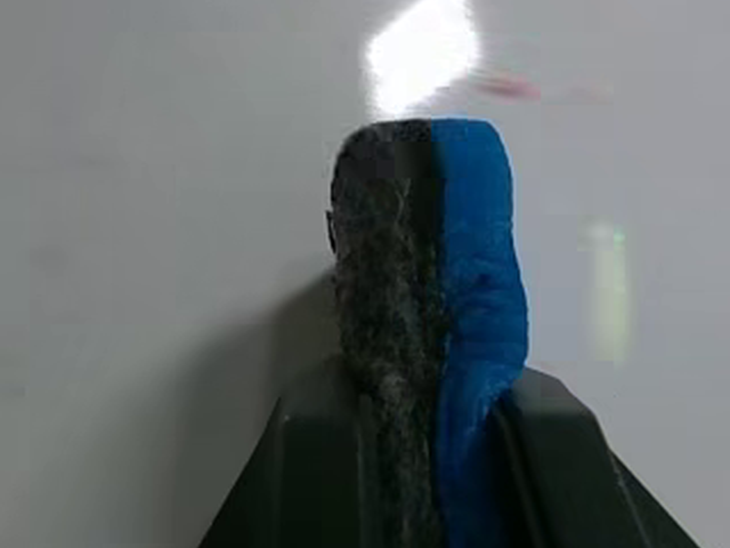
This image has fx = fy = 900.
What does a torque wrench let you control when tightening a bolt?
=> How much torque is applied.
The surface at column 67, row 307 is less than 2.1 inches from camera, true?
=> Nope.
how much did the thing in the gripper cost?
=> Can't tell from a photo.
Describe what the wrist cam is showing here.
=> Dark gripper fingers are holding an upright block, half fuzzy dark grey and half blue, against a plain pale grey surface with a bright glare spot.
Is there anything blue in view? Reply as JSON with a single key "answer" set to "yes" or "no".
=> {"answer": "yes"}
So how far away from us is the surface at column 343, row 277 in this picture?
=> ~3.8 inches.
